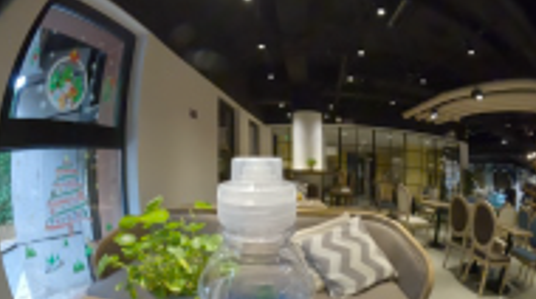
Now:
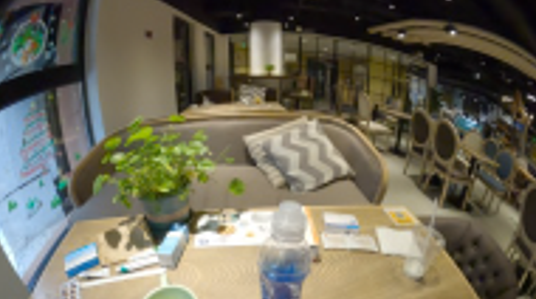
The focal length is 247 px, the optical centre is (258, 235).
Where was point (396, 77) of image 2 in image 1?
[431, 164]
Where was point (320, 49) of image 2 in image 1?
[359, 142]
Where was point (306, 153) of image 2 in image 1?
[348, 254]
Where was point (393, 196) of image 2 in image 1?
[436, 293]
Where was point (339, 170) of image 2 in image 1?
[382, 272]
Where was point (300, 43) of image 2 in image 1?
[340, 136]
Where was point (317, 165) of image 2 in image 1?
[359, 267]
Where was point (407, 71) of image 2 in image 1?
[441, 156]
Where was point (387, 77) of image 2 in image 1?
[423, 166]
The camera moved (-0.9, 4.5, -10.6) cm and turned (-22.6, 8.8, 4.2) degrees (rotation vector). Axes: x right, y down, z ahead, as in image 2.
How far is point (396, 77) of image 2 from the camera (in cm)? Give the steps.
In image 1: (431, 164)
Lens distortion: too large to triangulate
Depth ≈ 481.2 cm
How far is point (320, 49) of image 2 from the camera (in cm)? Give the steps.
In image 1: (359, 142)
Lens distortion: too large to triangulate
Depth ≈ 467.8 cm
